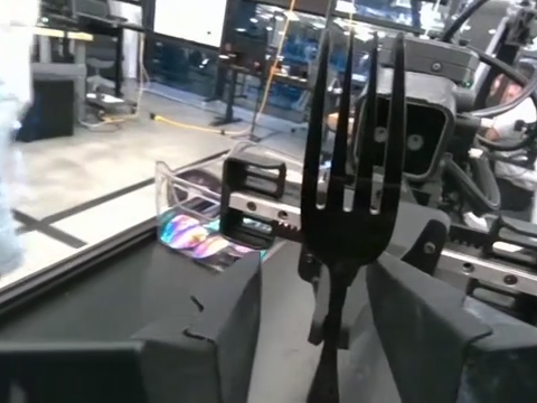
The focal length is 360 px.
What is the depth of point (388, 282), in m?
0.088
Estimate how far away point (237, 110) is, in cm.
451.4
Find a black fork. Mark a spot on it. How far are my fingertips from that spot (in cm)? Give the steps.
Where the fingertips would meet: at (315, 268), depth: about 11.0 cm
Black fork: at (347, 233), depth: about 9.9 cm
Forward = object depth - fingertip depth = 9.9 - 11.0 = -1.1 cm
Right of the fingertips: about 0.8 cm
Down from the fingertips: about -1.1 cm
Distance = sqrt(forward^2 + right^2 + down^2) = sqrt((-1.1)^2 + 0.8^2 + (-1.1)^2) = 1.7 cm
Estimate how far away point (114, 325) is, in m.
0.345
